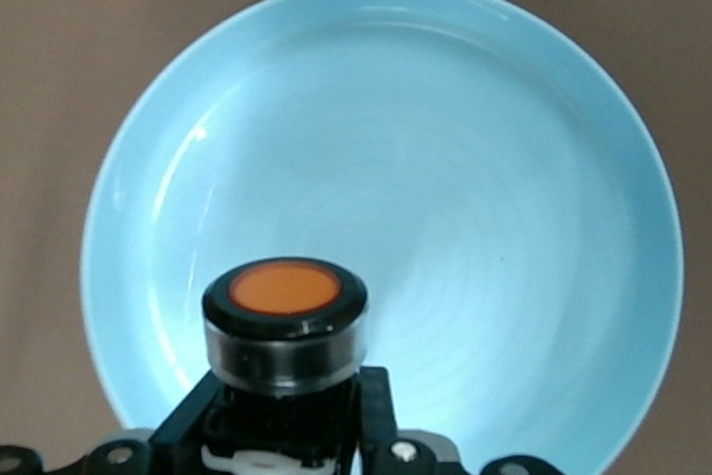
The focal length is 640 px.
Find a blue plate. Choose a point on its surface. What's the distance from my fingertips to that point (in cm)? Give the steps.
Where the fingertips would meet: pixel (291, 424), depth ≈ 16.4 cm
Blue plate: pixel (403, 131), depth ≈ 20.4 cm
Ahead = object depth − fingertip depth = 20.4 − 16.4 = 4.0 cm
Right of the fingertips ≈ 3.4 cm
Down from the fingertips ≈ -7.9 cm
Straight-line distance = √(ahead² + right² + down²) = √(4.0² + 3.4² + (-7.9)²) = 9.5 cm
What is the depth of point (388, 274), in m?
0.209
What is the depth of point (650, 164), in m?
0.192
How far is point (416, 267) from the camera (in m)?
0.209
